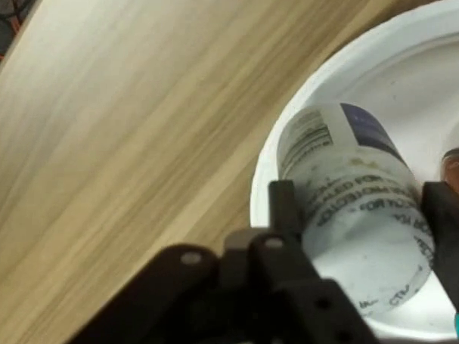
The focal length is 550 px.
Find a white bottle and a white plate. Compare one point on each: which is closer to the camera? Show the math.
White bottle: at (367, 237), depth ≈ 15.8 cm
White plate: at (404, 72), depth ≈ 25.9 cm
Compare the depths: 15.8 < 25.9
Closer to the camera: white bottle
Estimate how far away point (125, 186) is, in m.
0.303
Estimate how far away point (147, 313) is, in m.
0.100
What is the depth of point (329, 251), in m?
0.160
